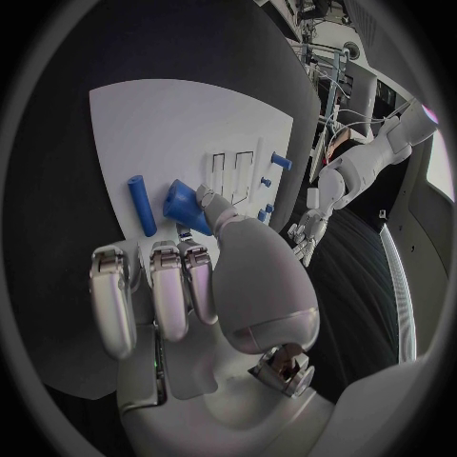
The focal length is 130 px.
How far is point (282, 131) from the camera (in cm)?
25.8
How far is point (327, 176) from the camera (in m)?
0.289
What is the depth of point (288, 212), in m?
0.704
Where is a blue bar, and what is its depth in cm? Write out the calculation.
Pixel: (141, 204)
Opposite edges: (134, 177), (150, 236)
Apparent span = sqrt((150 - 134)^2 + (236 - 177)^2) = 61 px
Real span ≈ 5.1 cm
Distance = focal length * real span / apparent span = 130 * 5.1 / 61 = 10.9 cm
